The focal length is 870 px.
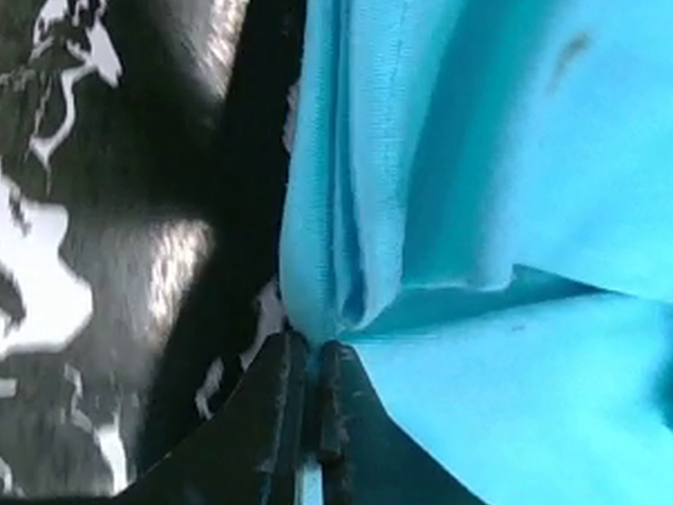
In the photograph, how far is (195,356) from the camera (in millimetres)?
181

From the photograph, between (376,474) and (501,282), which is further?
(501,282)

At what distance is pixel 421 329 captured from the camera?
183mm

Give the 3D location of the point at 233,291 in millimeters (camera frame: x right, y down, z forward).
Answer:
(-21, 8, 176)

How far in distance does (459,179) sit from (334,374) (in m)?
0.05

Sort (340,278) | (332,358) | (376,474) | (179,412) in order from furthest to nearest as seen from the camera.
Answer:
1. (179,412)
2. (340,278)
3. (332,358)
4. (376,474)

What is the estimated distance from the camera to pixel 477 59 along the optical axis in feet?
0.53

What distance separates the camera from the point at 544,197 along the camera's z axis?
17.4 centimetres

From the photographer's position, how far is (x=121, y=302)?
170 millimetres

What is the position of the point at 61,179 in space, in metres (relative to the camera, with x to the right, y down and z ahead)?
(-0.049, -0.013, 0.155)

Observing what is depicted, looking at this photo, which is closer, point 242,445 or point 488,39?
point 242,445

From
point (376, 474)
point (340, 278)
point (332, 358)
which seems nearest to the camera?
point (376, 474)

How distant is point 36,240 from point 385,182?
0.212 ft

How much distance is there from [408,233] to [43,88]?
71mm

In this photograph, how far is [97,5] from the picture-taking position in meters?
0.14

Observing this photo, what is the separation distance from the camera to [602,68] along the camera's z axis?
167mm

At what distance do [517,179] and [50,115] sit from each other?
0.09m

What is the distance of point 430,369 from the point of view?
0.613 ft

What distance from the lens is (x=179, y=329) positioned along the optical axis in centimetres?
17.7

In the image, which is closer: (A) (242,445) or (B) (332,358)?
(A) (242,445)

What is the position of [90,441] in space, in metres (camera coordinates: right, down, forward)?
(-0.052, 0.040, 0.184)

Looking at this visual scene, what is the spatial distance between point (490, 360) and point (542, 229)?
3.3cm

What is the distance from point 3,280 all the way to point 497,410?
4.32 inches
